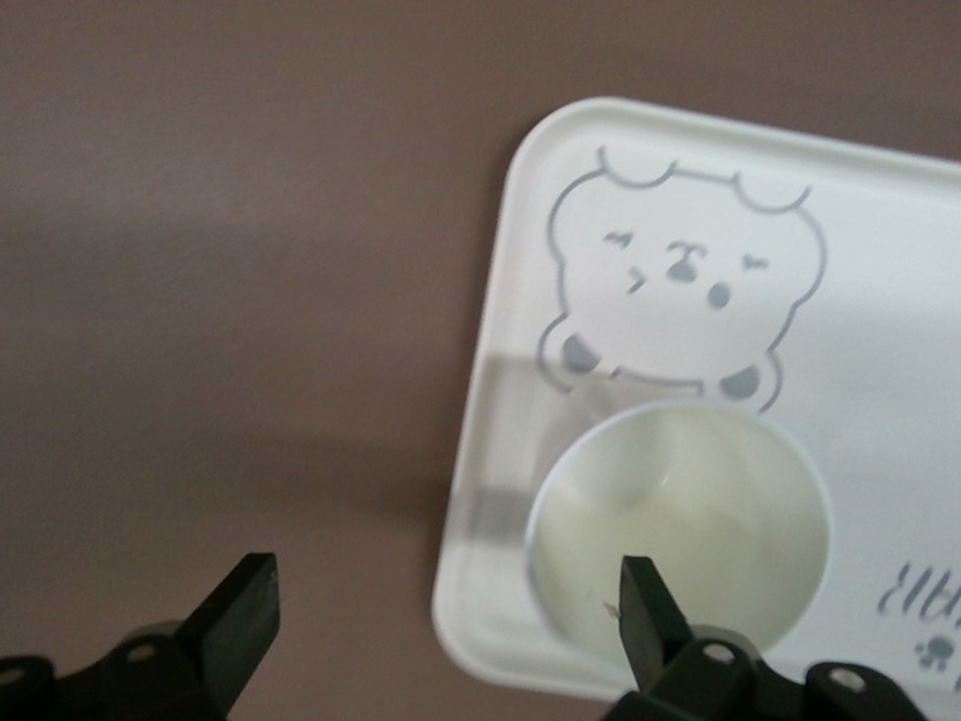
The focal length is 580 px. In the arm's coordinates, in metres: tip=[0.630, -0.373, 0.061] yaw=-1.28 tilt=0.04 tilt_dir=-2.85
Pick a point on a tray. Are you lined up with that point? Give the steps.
Tray: at (789, 259)
Going straight down, the gripper lands at: (458, 508)
Gap right in the image ≈ 0.124 m
Gap up in the image ≈ 0.092 m
Image right, in the arm's axes = (cos(yaw), sin(yaw)) = (cos(-1.28), sin(-1.28)) = (0.287, -0.958)
Image up, in the arm's axes = (-sin(yaw), cos(yaw)) = (0.958, 0.287)
Move = gap right × image right + gap up × image up = 0.124 × (0.287, -0.958) + 0.092 × (0.958, 0.287) = (0.124, -0.092) m
Goal = tip + move = (0.630, -0.373) + (0.124, -0.092) = (0.754, -0.465) m
Length of the move = √(0.124² + (-0.092)²) = 0.154 m
Lined up (within 0.02 m)? 0.154 ≥ 0.02, so no
